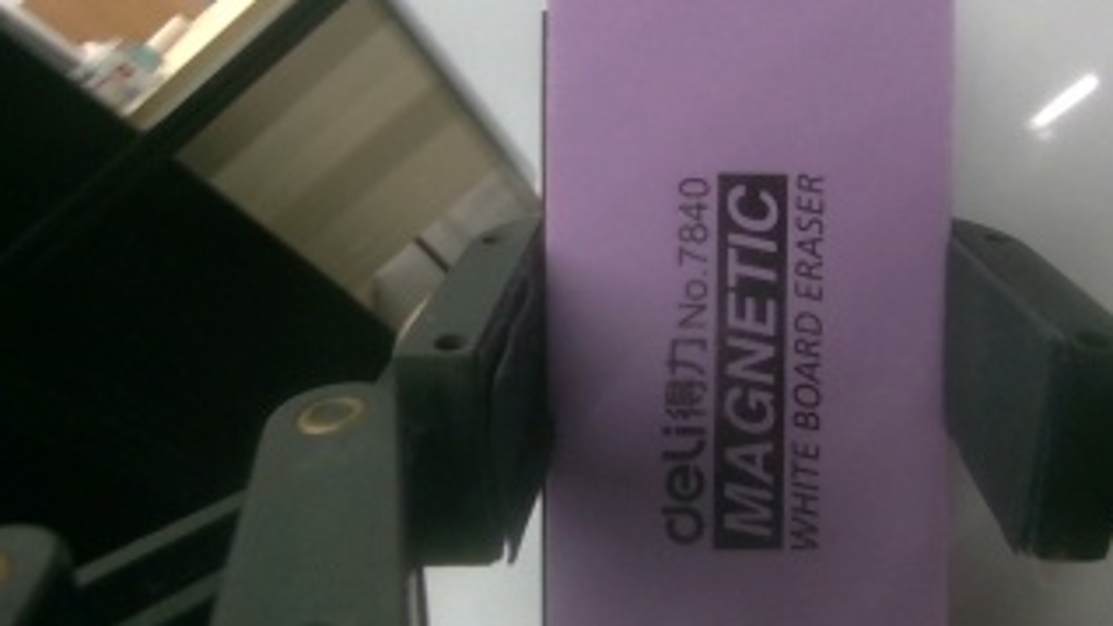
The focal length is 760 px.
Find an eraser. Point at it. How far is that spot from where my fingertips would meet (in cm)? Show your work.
Where the fingertips would meet: pixel (730, 278), depth ≈ 11.4 cm
Eraser: pixel (750, 33), depth ≈ 8.9 cm
Forward = object depth - fingertip depth = 8.9 - 11.4 = -2.5 cm
Right of the fingertips ≈ 0.0 cm
Down from the fingertips ≈ -3.0 cm
Distance = sqrt(forward^2 + right^2 + down^2) = sqrt((-2.5)^2 + 0.0^2 + (-3.0)^2) = 3.9 cm
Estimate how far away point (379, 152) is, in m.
1.462
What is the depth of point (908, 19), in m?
0.087
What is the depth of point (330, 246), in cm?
153.9
